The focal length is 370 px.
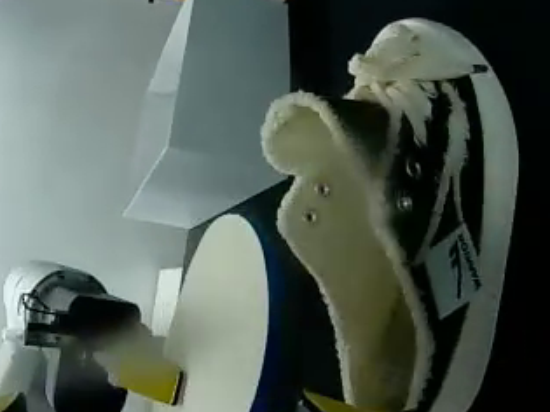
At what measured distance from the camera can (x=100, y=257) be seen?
140.6cm

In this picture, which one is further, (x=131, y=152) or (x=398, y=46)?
(x=131, y=152)

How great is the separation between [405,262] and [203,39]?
37.3cm

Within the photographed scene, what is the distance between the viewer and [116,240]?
145.2 cm

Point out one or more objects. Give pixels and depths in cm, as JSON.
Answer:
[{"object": "insole", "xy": [206, 379], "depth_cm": 15.9}, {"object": "shoe", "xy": [407, 203], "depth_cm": 14.9}]

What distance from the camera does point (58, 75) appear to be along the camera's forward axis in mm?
1443

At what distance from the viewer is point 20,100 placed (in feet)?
4.40

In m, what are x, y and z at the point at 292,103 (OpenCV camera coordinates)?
(0.009, -0.045, 0.160)

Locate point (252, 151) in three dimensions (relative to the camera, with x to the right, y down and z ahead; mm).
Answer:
(-24, -61, 410)

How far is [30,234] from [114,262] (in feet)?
1.26

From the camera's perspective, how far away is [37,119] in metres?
1.37

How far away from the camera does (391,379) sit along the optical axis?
0.18 metres

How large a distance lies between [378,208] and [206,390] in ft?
0.37

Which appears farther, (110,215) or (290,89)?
(110,215)

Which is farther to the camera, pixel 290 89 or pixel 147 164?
pixel 147 164

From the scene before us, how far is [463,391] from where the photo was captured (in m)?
0.16

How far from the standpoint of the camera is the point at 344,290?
0.20 metres

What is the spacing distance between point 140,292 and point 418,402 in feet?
4.92
